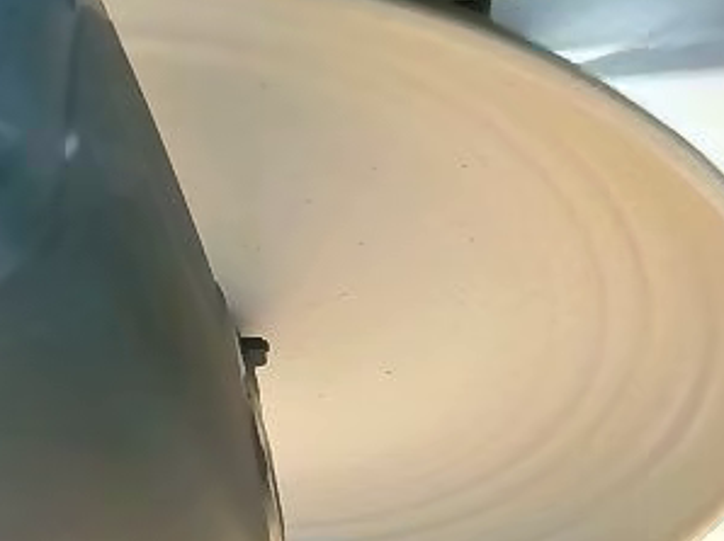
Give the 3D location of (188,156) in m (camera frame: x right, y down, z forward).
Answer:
(-0.022, -0.015, 0.092)

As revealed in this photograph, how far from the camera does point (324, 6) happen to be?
61mm

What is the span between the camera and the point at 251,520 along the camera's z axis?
80mm

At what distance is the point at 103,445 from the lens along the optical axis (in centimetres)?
6.0

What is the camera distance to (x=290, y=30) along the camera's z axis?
0.212 ft

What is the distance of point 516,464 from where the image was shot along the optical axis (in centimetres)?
16.1

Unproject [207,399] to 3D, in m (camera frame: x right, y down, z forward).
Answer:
(-0.015, 0.012, 0.068)

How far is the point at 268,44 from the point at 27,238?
3.0 centimetres

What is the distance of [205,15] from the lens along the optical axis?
0.064 m

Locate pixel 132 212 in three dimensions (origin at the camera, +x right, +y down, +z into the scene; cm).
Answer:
(-1.8, -0.5, 5.6)

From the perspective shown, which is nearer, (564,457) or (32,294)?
(32,294)

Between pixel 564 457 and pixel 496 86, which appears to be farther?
pixel 564 457

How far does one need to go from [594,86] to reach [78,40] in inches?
1.74

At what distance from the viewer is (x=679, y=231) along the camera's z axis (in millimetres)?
89

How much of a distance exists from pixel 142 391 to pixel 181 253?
12 mm

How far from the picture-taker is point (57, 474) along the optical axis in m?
0.060

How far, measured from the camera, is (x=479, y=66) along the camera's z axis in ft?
0.216

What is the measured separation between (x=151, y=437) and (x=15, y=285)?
0.020 metres

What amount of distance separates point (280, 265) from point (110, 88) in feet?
0.199
